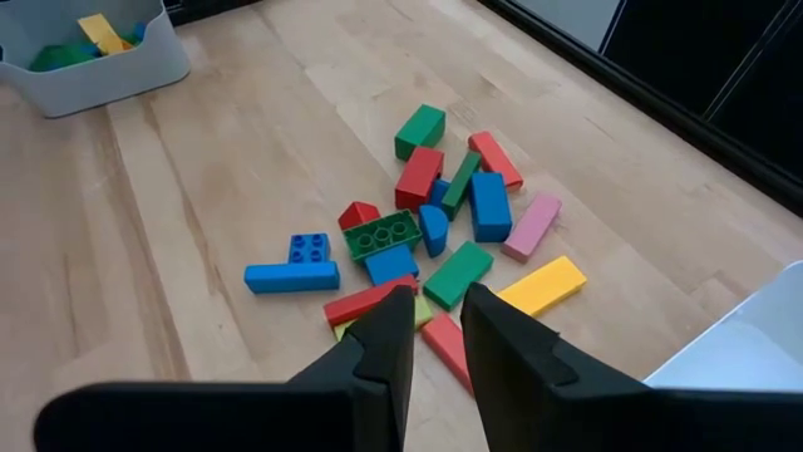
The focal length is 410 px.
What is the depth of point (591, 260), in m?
0.36
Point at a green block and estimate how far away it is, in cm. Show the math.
Position in the image: (467, 265)
Opposite edges: (433, 301), (481, 249)
Span in the image = sqrt((481 - 433)**2 + (301 - 249)**2) = 71 px
True span ~ 6.3 cm
Distance = focal length * true span / span in the image = 410 * 6.3 / 71 = 36.4 cm
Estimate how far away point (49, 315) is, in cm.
34.4
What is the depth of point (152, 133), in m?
0.47
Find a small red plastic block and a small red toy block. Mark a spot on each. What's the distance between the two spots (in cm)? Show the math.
Small red plastic block: at (424, 163), depth ~ 39.5 cm
Small red toy block: at (360, 212), depth ~ 37.6 cm
Gap in the image plane ~ 7.7 cm
Depth gap = 39.5 - 37.6 = 1.9 cm
Straight-line distance = sqrt(gap in the image plane**2 + depth gap**2) = sqrt(7.7**2 + 1.9**2) = 7.9 cm
